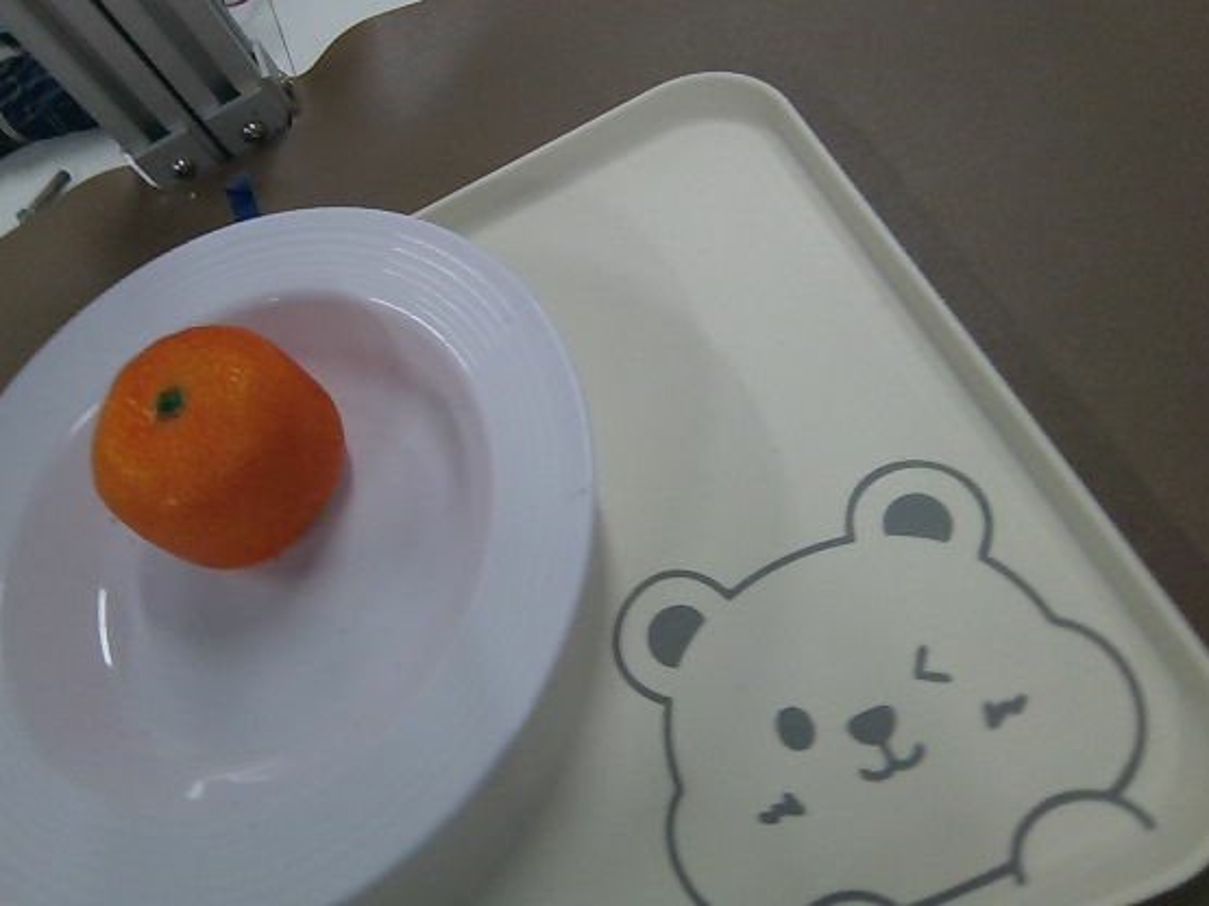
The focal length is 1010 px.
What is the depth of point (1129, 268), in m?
0.280
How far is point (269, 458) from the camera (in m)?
0.278
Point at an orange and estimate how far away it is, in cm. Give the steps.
Position in the image: (221, 438)
Endpoints: (121, 371), (309, 522)
Size in the image = sqrt((309 - 121)^2 + (522 - 371)^2) = 241 px
Actual size ≈ 6.9 cm
Distance from the camera = focal length * actual size / size in the image = 1010 * 6.9 / 241 = 28.9 cm
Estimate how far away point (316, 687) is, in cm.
29.6
